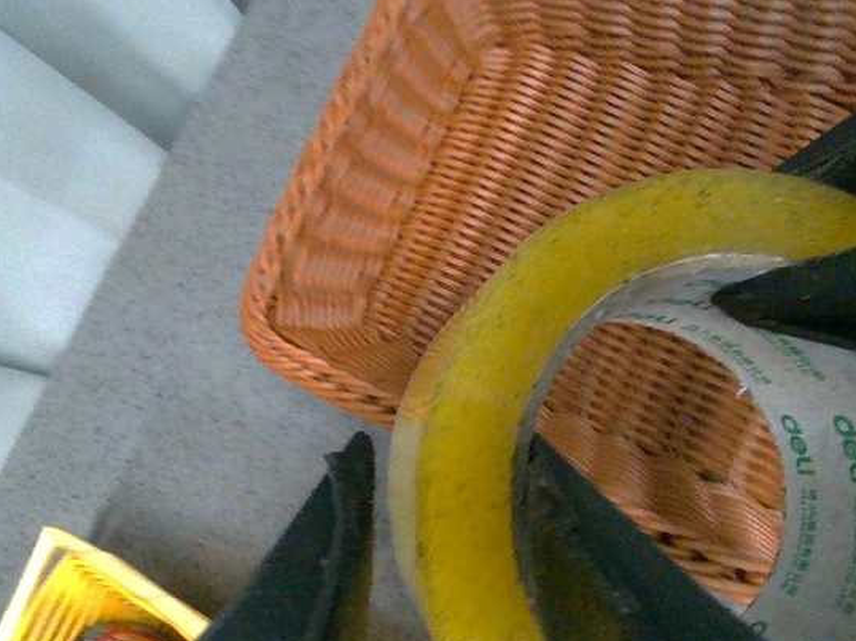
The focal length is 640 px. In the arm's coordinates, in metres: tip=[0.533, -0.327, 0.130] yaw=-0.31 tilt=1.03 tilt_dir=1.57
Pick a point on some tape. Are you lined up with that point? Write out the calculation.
Tape: pixel (466, 584)
Going straight down, the gripper lands at: (440, 455)
Error right in the picture: about 0.005 m
Error up in the picture: about -0.021 m
Picture right, in the arm's axes = (cos(yaw), sin(yaw)) = (cos(-0.31), sin(-0.31)) = (0.952, -0.305)
Picture up, in the arm's axes = (-sin(yaw), cos(yaw)) = (0.305, 0.952)
Move = error right * picture right + error up * picture up = 0.005 * (0.952, -0.305) + (-0.021) * (0.305, 0.952) = (-0.002, -0.022) m
New position = tip + move = (0.533, -0.327) + (-0.002, -0.022) = (0.531, -0.349) m
Distance to move = sqrt((-0.002)^2 + (-0.022)^2) = 0.022 m
Lined up (within 0.02 m)? 0.022 >= 0.02, so no
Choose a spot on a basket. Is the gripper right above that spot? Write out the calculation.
Basket: pixel (344, 158)
Going straight down, the gripper lands at: (440, 455)
Error right in the picture: about -0.081 m
Error up in the picture: about 0.175 m
Picture right, in the arm's axes = (cos(yaw), sin(yaw)) = (cos(-0.31), sin(-0.31)) = (0.952, -0.305)
Picture up, in the arm's axes = (-sin(yaw), cos(yaw)) = (0.305, 0.952)
Move = error right * picture right + error up * picture up = -0.081 * (0.952, -0.305) + 0.175 * (0.305, 0.952) = (-0.024, 0.191) m
New position = tip + move = (0.533, -0.327) + (-0.024, 0.191) = (0.509, -0.136) m
Distance to move = sqrt((-0.024)^2 + 0.191^2) = 0.193 m
Lined up (within 0.02 m)? 0.193 >= 0.02, so no
